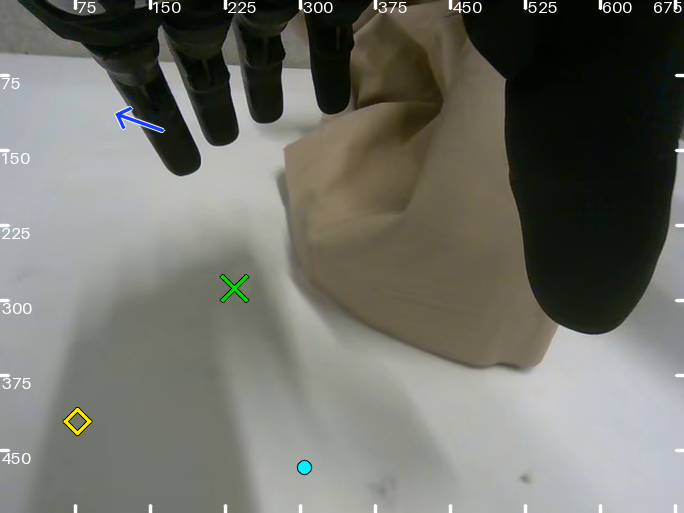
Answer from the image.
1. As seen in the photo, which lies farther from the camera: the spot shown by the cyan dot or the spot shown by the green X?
spot shown by the green X
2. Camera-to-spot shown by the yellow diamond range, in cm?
25
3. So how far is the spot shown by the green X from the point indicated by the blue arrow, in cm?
30
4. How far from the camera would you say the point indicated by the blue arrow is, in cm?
49
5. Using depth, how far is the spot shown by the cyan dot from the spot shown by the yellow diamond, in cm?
14
